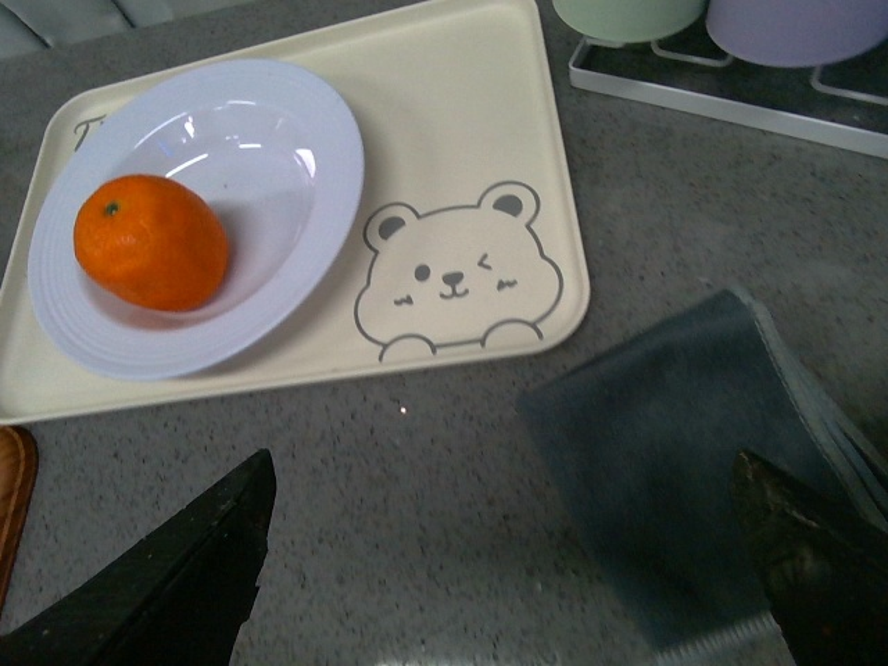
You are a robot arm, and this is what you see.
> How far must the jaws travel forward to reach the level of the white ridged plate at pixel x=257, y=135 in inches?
12.1
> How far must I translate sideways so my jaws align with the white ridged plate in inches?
left 5.3
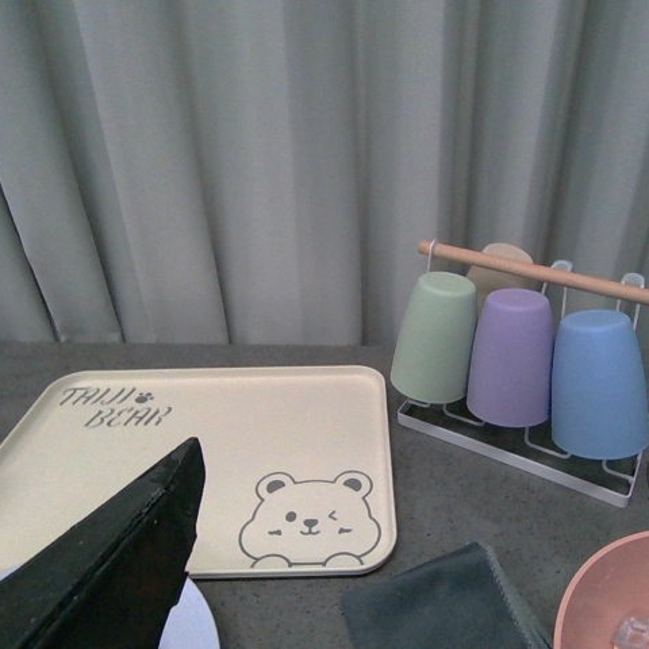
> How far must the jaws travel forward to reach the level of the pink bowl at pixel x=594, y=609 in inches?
4.4
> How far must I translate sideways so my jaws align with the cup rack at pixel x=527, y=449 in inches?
right 5.5
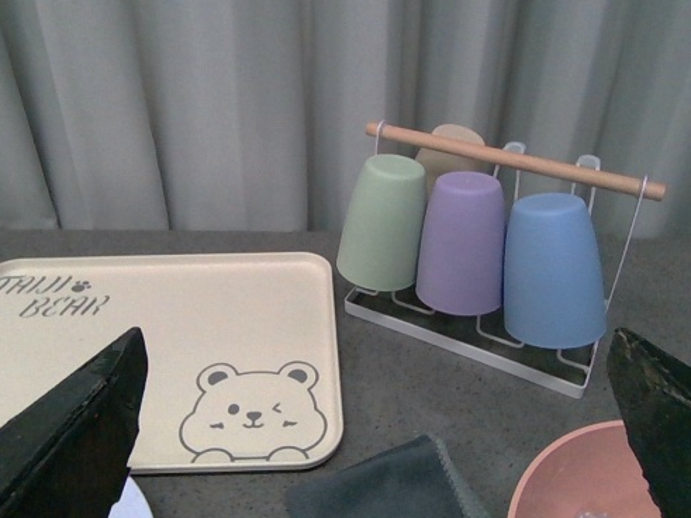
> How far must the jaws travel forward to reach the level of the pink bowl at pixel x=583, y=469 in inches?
5.1
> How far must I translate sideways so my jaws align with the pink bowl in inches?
right 5.7
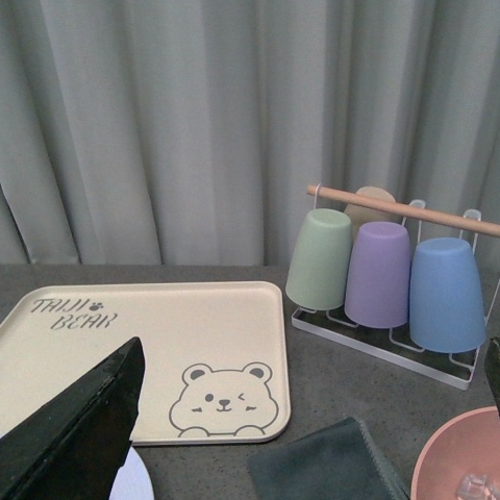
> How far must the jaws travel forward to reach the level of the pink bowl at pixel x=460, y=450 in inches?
5.0
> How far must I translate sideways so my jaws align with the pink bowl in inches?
right 5.5
